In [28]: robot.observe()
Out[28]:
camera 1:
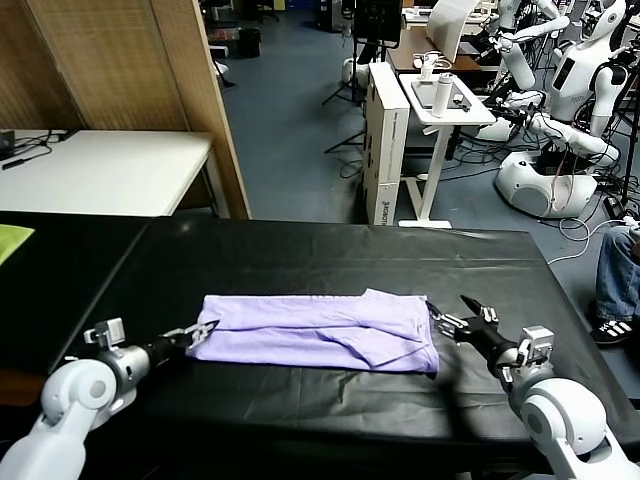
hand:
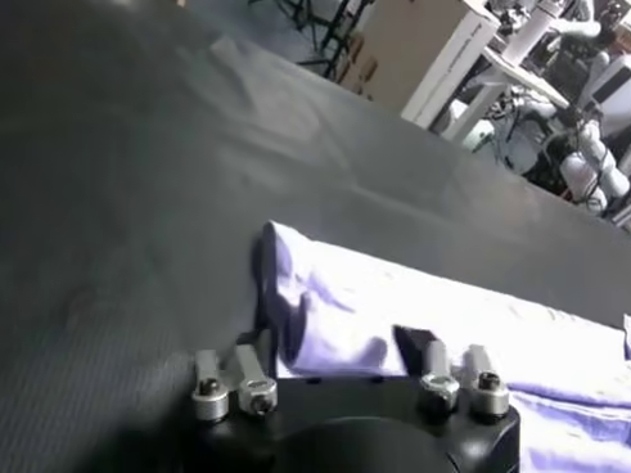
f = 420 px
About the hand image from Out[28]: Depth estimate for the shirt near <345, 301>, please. 27.1 cm.
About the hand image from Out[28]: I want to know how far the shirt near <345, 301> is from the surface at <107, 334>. 13.8 cm.
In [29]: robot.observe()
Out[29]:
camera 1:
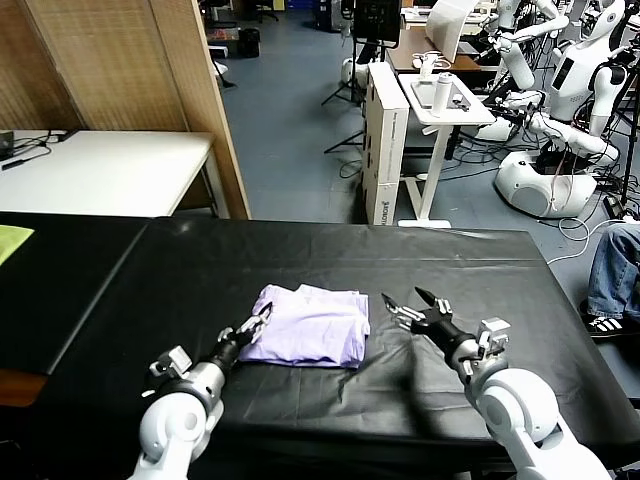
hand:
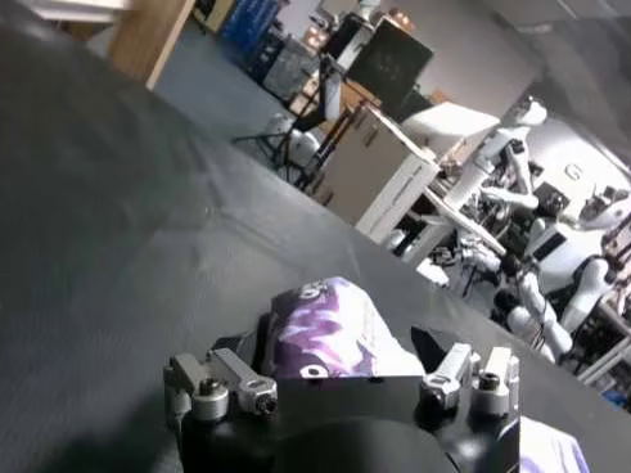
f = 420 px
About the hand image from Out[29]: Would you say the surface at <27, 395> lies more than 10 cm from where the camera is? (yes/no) Yes.
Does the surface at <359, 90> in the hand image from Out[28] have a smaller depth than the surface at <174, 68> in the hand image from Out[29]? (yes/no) Yes.
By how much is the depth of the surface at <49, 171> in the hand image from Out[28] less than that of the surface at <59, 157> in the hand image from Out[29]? 5.1 cm.
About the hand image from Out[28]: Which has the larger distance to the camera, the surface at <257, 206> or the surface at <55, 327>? The surface at <257, 206>.
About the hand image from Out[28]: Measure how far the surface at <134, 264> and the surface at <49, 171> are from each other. 7.4 cm.
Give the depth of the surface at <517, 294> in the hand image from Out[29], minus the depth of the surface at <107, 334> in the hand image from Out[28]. 152.4 cm.
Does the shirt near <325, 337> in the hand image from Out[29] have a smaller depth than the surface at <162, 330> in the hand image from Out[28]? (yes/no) No.
